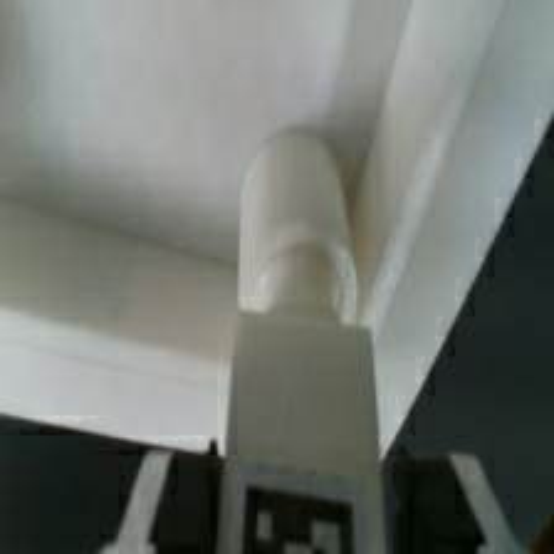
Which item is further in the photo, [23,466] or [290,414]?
[23,466]

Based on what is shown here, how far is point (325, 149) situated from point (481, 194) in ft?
0.14

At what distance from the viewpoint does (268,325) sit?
7.5 cm

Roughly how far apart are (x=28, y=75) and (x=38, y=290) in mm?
33

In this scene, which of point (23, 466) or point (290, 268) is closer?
point (290, 268)

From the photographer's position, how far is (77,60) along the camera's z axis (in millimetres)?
105

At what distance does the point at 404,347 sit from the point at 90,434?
0.442ft

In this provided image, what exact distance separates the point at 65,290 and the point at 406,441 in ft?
0.48

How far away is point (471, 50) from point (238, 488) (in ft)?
0.23

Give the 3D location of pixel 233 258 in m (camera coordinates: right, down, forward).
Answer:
(-0.016, -0.003, 0.133)

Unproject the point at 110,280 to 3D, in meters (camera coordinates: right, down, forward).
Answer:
(-0.051, 0.001, 0.117)

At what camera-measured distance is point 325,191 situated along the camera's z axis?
0.11 m

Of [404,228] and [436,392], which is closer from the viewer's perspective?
[404,228]

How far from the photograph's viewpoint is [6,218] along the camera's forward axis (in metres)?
0.12

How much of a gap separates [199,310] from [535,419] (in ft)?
0.54

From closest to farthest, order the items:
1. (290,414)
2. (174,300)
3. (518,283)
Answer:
(290,414) → (174,300) → (518,283)

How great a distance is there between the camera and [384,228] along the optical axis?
0.10 metres

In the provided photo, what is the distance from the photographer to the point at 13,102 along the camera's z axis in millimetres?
108

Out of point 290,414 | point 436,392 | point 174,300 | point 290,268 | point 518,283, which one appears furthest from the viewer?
point 436,392

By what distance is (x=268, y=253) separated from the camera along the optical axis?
0.10 m

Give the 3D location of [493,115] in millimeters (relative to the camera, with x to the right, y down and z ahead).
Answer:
(48, -20, 89)

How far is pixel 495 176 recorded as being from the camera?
0.315 feet

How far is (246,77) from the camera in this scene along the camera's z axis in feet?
0.36
